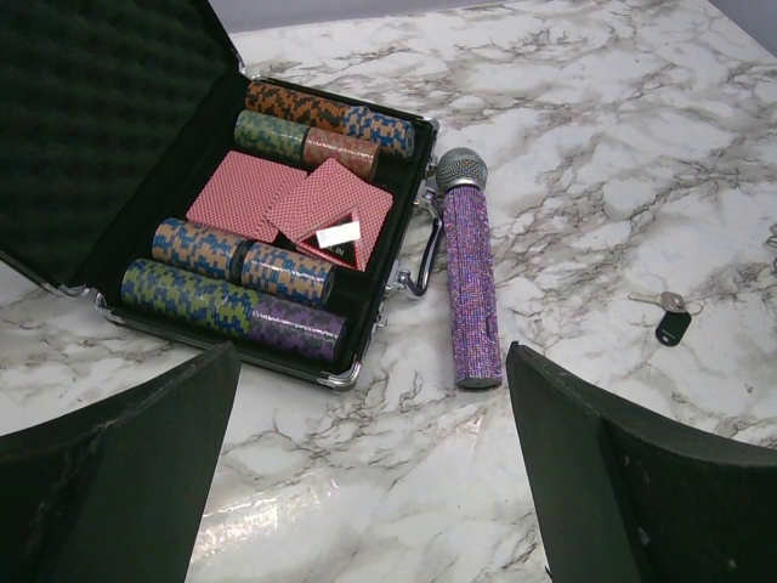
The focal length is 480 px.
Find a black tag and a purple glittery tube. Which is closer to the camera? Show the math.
Black tag: pixel (668, 321), depth ≈ 43.5 cm
Purple glittery tube: pixel (469, 287), depth ≈ 39.3 cm
Compare the depths: 39.3 < 43.5
Answer: purple glittery tube
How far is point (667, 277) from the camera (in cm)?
46.3
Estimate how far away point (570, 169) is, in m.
0.525
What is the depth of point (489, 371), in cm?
36.0
